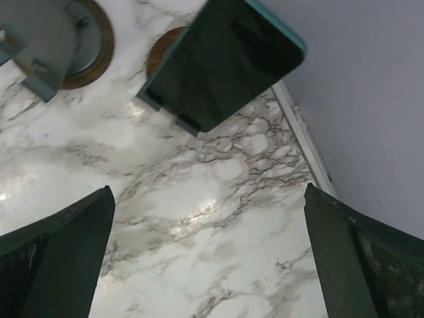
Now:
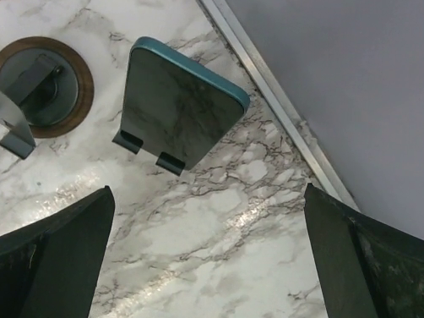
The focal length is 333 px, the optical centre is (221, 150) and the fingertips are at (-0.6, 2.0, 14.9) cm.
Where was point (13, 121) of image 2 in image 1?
[50, 58]
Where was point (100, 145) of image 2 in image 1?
[115, 103]
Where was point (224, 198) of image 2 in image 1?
[227, 167]
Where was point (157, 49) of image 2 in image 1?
out of view
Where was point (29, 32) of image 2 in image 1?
out of view
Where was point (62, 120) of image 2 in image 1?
[81, 72]
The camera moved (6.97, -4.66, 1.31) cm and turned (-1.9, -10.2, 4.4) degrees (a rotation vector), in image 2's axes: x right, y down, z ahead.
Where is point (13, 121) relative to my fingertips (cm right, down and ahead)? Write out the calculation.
In image 1: (50, 58)
Lens distortion: small
With the camera's turn undone = (50, 58) rotated by (1.9, 10.2, -4.4) degrees = (112, 63)
Parallax in x = 112 - 13 = 99 px
Pixels from centre = 112 - 221 = -109 px
Depth = (focal length * move right - pixels from centre * move ahead) / parallax = (333 * 6.97 - (-109) * 1.31) / 99 = (2321.01 - (-142.79)) / 99 = 2463.8 / 99 = 24.9 cm
Right of the camera ≈ -15.9 cm
Down from the camera ≈ -2.2 cm
From the fingertips = (right, down, depth) - fingertips = (-15.9, -2.2, 24.9) - (-0.6, 2.0, 14.9) = (-15.3, -4.2, 10.0) cm
Between the fingers? no
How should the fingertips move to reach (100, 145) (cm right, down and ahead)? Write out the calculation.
In image 1: (115, 103)
Lens distortion: small
With the camera's turn undone = (115, 103) rotated by (1.9, 10.2, -4.4) degrees = (173, 100)
Parallax in x = 173 - 100 = 73 px
Pixels from centre = 173 - 221 = -48 px
Depth = (focal length * move right - pixels from centre * move ahead) / parallax = (333 * 6.97 - (-48) * 1.31) / 73 = (2321.01 - (-62.88)) / 73 = 2383.89 / 73 = 32.7 cm
Right of the camera = (x - centre x) * depth / focal length = (100 - 221) * 32.7 / 333 = -11.9 cm
Down from the camera = (y - centre y) * depth / focal length = (145 - 150) * 32.7 / 333 = -0.5 cm
From the fingertips = (right, down, depth) - fingertips = (-11.9, -0.5, 32.7) - (-0.6, 2.0, 14.9) = (-11.3, -2.5, 17.8) cm
Between the fingers? no
